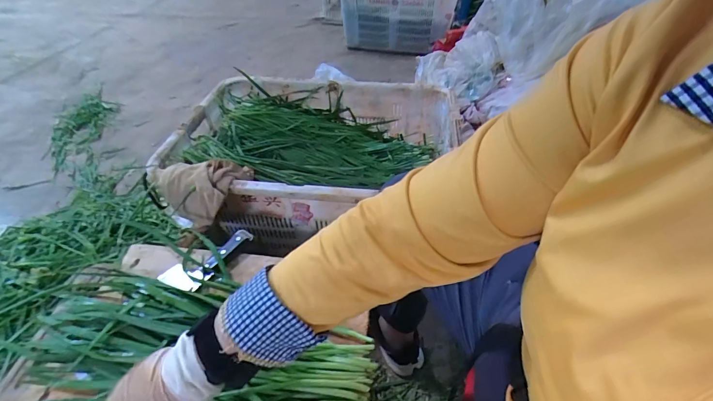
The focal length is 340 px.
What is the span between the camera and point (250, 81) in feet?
3.25

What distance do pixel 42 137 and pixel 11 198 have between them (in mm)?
364

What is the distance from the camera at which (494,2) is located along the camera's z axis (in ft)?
4.73

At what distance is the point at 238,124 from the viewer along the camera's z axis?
2.933 ft

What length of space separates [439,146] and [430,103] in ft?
0.53

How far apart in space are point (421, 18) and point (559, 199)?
2413 mm

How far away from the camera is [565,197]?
196 millimetres

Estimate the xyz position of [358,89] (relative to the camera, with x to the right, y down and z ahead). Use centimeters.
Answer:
(0.5, -33.5, 103.3)

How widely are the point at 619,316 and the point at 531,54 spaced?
1.32 m

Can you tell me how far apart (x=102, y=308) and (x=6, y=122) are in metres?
1.67

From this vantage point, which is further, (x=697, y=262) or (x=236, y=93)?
(x=236, y=93)

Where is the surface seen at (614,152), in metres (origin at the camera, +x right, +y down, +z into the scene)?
(0.130, -0.024, 0.172)

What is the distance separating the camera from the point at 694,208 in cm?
14.9

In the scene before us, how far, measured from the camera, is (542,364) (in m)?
0.22

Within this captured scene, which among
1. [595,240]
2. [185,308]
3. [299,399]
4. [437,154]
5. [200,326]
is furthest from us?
[437,154]

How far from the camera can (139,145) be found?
1.41 metres

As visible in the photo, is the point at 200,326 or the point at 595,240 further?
the point at 200,326

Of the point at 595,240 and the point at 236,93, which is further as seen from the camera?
the point at 236,93

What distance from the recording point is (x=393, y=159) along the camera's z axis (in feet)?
3.19

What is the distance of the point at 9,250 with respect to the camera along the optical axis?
705 millimetres

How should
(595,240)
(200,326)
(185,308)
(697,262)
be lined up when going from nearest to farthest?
(697,262), (595,240), (200,326), (185,308)

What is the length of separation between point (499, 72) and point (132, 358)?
139.6cm

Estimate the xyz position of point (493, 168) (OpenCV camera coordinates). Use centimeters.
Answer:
(9.1, -2.1, 22.8)
